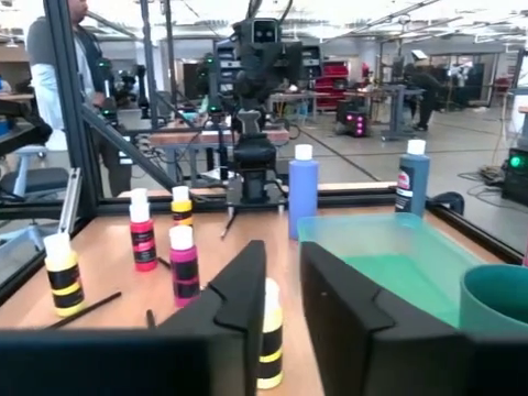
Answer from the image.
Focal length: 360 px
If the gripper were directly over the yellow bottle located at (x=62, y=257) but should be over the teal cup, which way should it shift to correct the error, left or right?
Right.

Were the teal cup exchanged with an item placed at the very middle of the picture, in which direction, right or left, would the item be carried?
Right.

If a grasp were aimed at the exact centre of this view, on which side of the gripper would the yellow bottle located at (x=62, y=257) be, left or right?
Left.

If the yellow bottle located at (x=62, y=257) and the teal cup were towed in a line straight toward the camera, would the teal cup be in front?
Yes.

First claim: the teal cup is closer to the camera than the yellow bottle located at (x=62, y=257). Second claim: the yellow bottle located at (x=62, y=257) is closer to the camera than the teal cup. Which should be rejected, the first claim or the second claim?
The second claim.

